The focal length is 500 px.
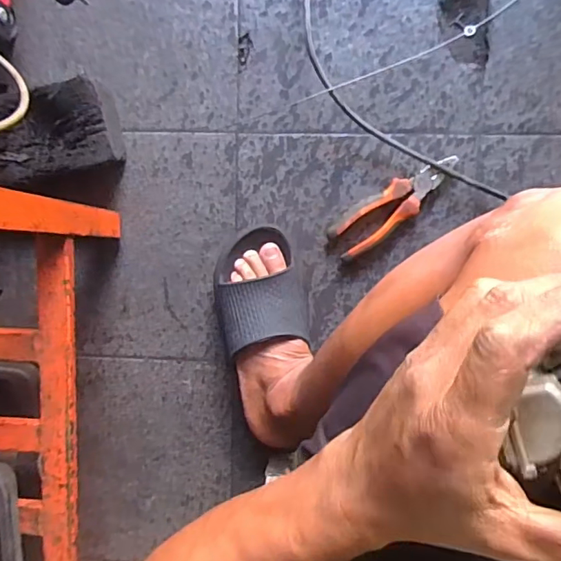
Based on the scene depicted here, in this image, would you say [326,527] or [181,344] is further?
[181,344]

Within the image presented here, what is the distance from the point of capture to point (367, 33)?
0.614 meters

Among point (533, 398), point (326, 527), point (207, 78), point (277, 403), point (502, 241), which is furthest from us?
point (207, 78)

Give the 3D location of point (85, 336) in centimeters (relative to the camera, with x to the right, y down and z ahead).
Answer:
(-26.8, 7.7, 68.9)

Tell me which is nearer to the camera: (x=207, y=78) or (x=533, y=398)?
(x=533, y=398)

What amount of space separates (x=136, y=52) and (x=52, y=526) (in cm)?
57.1

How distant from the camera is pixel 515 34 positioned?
59.9cm

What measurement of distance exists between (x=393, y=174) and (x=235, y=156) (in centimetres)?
20.2

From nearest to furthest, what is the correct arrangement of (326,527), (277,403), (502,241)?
(326,527) → (502,241) → (277,403)

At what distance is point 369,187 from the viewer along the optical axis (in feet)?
2.077

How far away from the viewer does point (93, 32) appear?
64.4cm

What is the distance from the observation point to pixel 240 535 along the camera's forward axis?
0.993ft

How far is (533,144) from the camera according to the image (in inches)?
24.00

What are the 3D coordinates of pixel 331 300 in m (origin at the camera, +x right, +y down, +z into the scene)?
(0.067, 0.026, 0.652)

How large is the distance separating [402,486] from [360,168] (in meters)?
0.474

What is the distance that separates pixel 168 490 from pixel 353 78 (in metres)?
0.600

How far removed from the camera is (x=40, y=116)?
0.611 metres

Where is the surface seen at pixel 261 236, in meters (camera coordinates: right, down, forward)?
(-0.024, -0.056, 0.628)

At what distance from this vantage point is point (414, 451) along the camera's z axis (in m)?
0.211

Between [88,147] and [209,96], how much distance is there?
16.2 cm

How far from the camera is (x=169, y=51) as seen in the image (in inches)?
25.05

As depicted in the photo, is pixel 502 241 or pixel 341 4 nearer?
pixel 502 241

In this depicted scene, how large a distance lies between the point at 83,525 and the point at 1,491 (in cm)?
25.6
